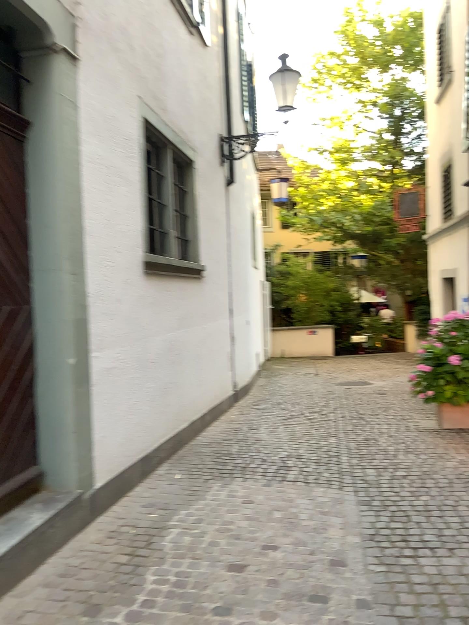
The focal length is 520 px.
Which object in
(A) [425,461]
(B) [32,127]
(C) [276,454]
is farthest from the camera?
(C) [276,454]

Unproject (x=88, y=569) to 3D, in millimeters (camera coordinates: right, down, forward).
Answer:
(-743, 1345, 2668)

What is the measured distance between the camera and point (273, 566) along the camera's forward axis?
8.87ft

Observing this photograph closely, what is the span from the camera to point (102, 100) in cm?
381

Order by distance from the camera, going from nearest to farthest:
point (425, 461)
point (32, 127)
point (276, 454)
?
point (32, 127) → point (425, 461) → point (276, 454)

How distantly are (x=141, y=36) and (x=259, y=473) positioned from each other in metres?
3.97

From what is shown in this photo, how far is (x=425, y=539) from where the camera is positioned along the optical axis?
9.82 ft

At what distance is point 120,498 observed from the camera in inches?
144

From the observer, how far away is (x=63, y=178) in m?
3.21

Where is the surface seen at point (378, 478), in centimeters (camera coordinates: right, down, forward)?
(114, 136, 411)

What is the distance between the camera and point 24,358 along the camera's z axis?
313cm

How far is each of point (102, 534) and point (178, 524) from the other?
456 millimetres

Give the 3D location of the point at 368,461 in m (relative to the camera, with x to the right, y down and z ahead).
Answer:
(1.18, 1.36, 4.57)

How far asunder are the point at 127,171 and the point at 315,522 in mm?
2975

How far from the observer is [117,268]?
13.1 feet

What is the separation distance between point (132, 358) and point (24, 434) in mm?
1238

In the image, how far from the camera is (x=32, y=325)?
318cm

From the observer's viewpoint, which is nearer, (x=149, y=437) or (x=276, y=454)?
(x=149, y=437)

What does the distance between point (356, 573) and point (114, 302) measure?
2428 millimetres

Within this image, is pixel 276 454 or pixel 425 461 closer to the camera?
pixel 425 461

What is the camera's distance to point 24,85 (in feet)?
10.2

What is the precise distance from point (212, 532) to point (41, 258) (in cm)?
193
